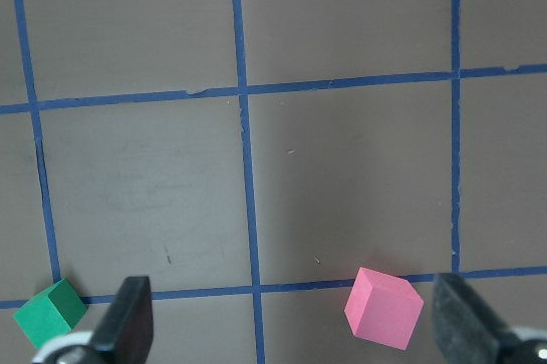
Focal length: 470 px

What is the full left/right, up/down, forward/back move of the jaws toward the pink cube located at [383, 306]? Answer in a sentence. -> Reaching the pink cube located at [383, 306] means the fingers travel 115 millimetres to the right, 173 millimetres down and 311 millimetres forward.
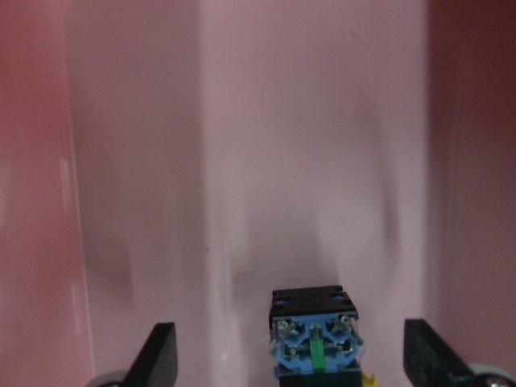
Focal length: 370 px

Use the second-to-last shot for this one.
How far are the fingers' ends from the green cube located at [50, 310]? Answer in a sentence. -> The separation between the fingertips and the green cube located at [50, 310] measures 448 millimetres.
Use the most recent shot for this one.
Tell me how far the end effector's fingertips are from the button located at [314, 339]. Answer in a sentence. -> The button located at [314, 339] is located 20 millimetres from the end effector's fingertips.
